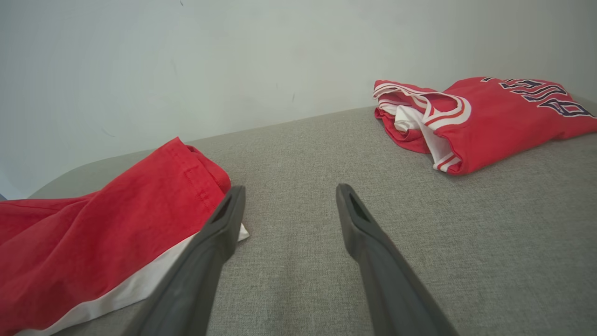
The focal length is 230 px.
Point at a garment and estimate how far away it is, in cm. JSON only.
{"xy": [92, 246], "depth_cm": 15.9}
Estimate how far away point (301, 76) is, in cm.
49.3
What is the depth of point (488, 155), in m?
0.19
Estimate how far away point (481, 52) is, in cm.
43.7
